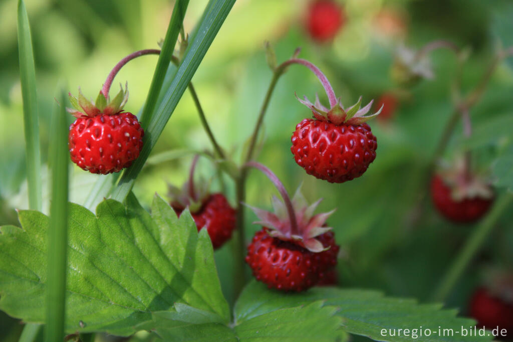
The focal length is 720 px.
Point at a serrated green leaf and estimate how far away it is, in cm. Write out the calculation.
Location: (256, 326)
Opposite edges: (156, 327), (339, 324)
Size in the image = sqrt((339 - 156)**2 + (327 - 324)**2) = 183 px
Physical size ~ 2.2 cm
Distance from the camera = focal length * physical size / size in the image = 720 * 2.2 / 183 = 8.7 cm
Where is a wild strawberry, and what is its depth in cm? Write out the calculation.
Location: (292, 246)
Opposite edges: (277, 288), (305, 200)
Size in the image = sqrt((305 - 277)**2 + (288 - 200)**2) = 92 px
Physical size ~ 1.2 cm
Distance from the camera = focal length * physical size / size in the image = 720 * 1.2 / 92 = 9.4 cm
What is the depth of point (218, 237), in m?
0.103
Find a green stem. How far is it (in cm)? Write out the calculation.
Location: (239, 235)
Opposite edges: (238, 296), (241, 170)
Size in the image = sqrt((241 - 238)**2 + (296 - 170)**2) = 126 px
Physical size ~ 2.0 cm
Distance from the camera = focal length * physical size / size in the image = 720 * 2.0 / 126 = 11.4 cm
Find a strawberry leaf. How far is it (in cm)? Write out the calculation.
Location: (361, 312)
Opposite edges: (240, 297), (492, 336)
Size in the image = sqrt((492 - 240)**2 + (336 - 297)**2) = 255 px
Physical size ~ 3.4 cm
Distance from the camera = focal length * physical size / size in the image = 720 * 3.4 / 255 = 9.6 cm
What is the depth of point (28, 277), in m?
0.085
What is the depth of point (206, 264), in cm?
9.3
